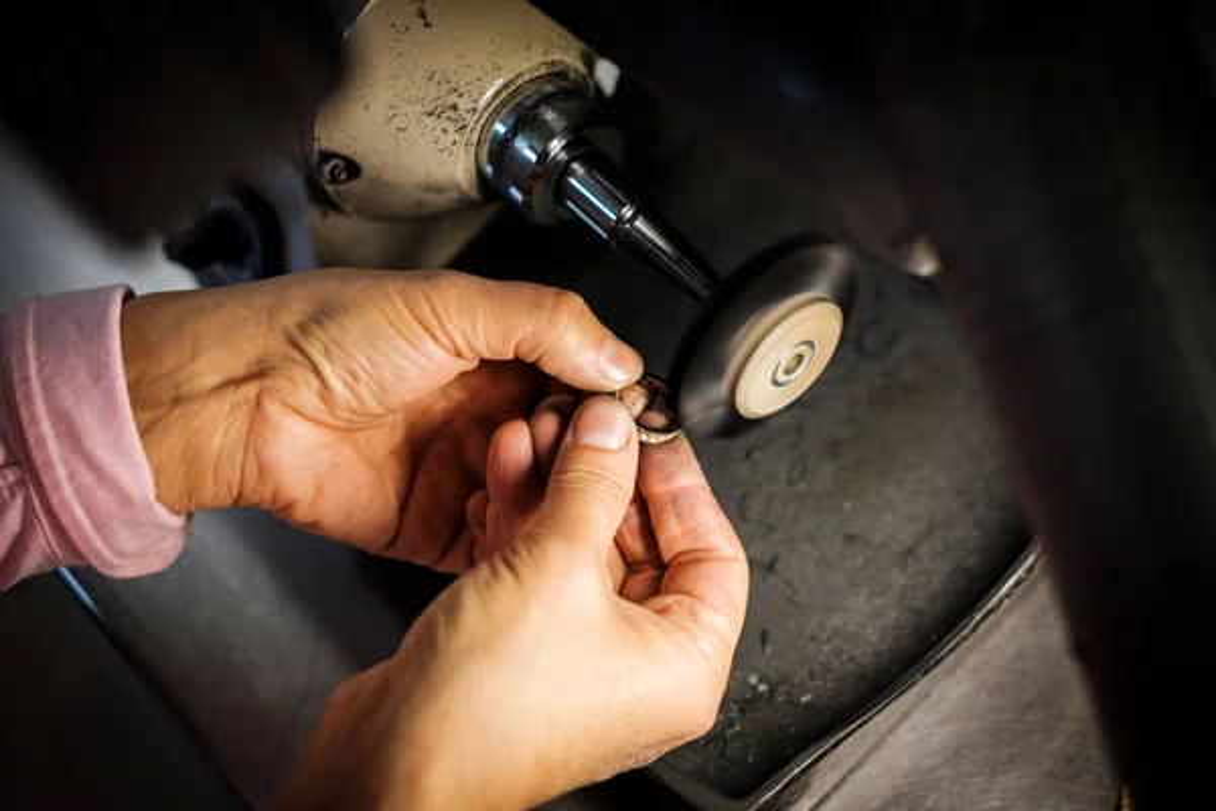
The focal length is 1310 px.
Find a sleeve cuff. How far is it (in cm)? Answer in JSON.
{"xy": [86, 436], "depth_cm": 41.3}
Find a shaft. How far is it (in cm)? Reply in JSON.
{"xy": [631, 224], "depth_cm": 43.3}
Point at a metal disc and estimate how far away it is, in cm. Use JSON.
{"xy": [765, 337], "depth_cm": 45.3}
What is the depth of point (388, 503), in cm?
49.7
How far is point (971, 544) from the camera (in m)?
0.504
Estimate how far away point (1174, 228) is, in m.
0.273
